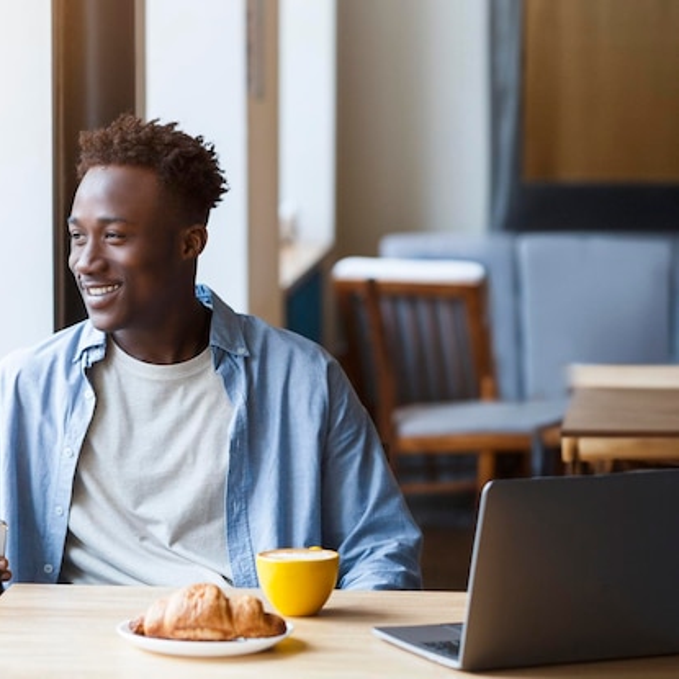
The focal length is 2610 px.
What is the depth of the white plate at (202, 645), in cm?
224.0
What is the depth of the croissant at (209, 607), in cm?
226.8
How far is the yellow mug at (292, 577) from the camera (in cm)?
238.4
